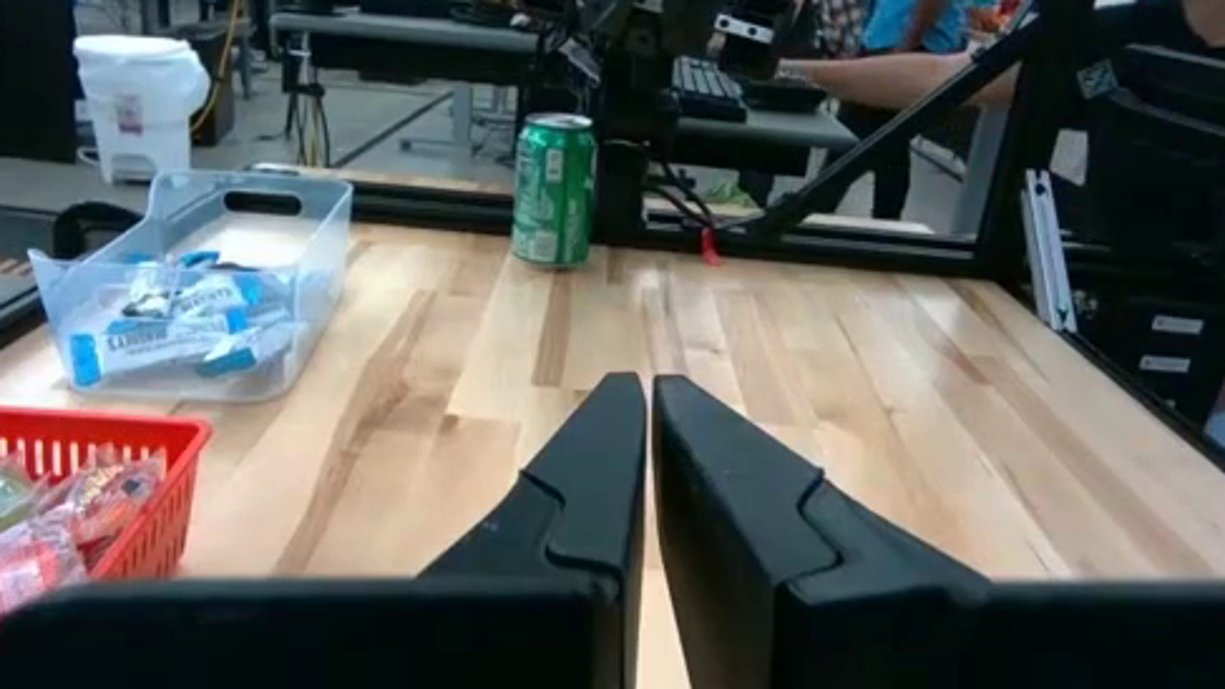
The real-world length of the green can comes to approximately 116 millimeters.
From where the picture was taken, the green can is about 645 millimeters away.
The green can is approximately 60 millimeters in width.
